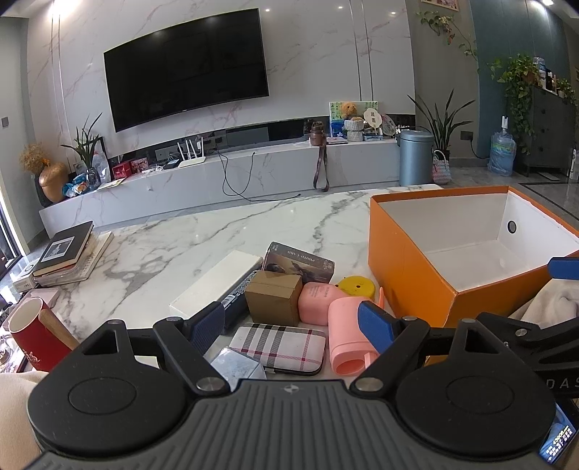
measured depth of the spot at pixel 317,109 (cm): 183.6
the spot at pixel 126,221 observed depth (cm): 181.5
pixel of the TV console: 274,170
pixel of the brown carton: 273,302
nearest to cam (the spot at pixel 134,98|the long white box): long white box
closest to lens, the spot at pixel 326,146 or the plaid case: plaid case
